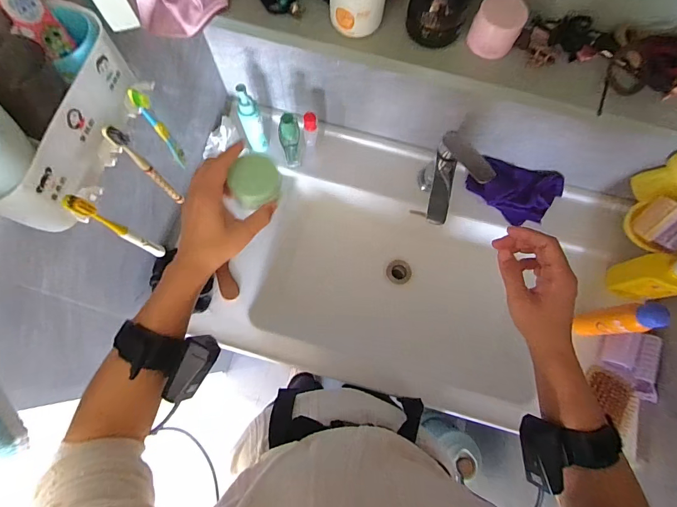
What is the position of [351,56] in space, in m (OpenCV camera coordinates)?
(0.017, -0.260, 0.477)

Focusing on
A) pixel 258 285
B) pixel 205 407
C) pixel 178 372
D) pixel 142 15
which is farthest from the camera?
pixel 205 407

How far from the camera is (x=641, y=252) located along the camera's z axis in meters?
0.64

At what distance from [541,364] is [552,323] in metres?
0.05

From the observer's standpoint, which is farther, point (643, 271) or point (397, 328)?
point (397, 328)

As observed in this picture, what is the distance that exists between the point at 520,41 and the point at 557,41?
0.04 m

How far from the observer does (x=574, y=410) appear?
35.7cm

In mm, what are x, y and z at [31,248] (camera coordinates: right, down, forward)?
(-345, -5, 406)

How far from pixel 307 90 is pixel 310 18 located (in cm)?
25.6

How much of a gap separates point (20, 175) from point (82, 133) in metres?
0.08

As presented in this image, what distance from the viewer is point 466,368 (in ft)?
2.50

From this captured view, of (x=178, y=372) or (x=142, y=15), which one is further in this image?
(x=142, y=15)

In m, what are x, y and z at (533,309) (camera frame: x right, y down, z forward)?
(0.189, 0.054, 0.351)

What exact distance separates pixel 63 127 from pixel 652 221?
0.81 metres

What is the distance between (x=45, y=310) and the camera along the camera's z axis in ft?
1.48

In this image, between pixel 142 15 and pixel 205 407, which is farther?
pixel 205 407

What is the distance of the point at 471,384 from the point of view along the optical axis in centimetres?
75.7

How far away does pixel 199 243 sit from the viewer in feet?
1.19

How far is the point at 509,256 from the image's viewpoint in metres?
0.37

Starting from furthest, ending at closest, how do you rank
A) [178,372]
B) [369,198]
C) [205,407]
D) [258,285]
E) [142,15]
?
1. [205,407]
2. [369,198]
3. [258,285]
4. [142,15]
5. [178,372]

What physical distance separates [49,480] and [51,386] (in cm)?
26.3

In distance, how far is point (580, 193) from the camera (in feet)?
2.42

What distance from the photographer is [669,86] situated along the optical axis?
1.262 ft
